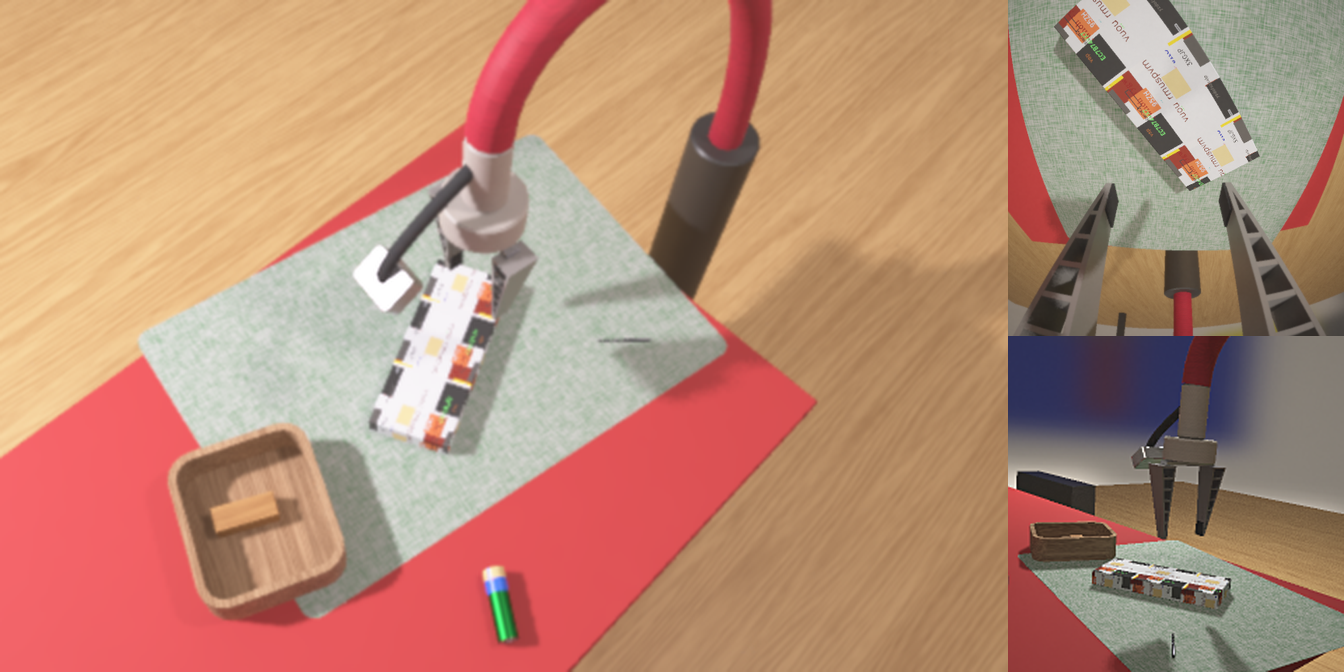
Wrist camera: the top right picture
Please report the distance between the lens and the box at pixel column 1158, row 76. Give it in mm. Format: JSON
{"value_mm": 165}
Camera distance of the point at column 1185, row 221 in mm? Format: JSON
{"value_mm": 313}
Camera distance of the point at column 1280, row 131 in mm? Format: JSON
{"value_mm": 224}
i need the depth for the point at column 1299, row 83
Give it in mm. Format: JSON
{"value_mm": 189}
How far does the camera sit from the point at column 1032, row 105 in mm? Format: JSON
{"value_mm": 196}
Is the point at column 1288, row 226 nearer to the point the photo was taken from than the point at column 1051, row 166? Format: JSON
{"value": false}
